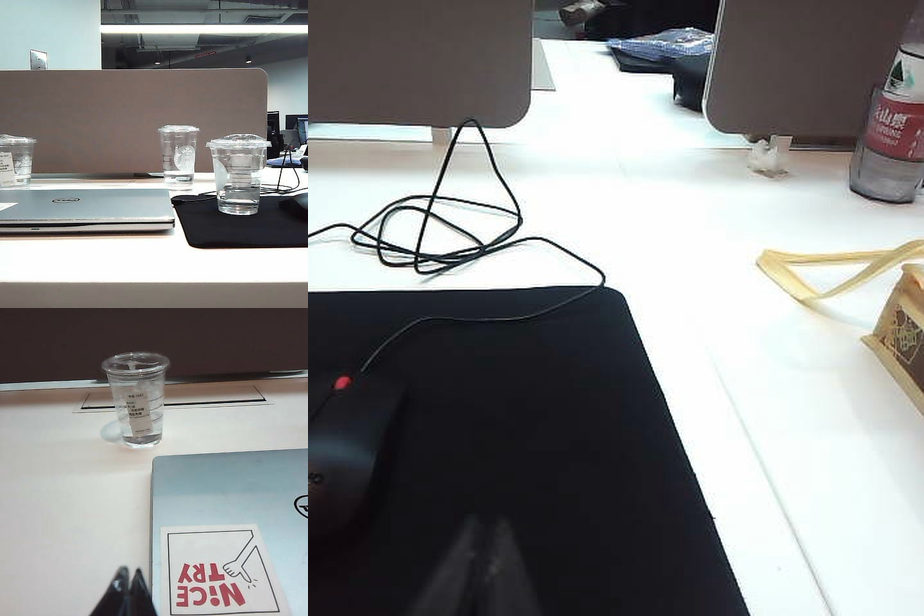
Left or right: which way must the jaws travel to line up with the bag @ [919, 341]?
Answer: right
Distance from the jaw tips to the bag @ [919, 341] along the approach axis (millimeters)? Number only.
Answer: 219
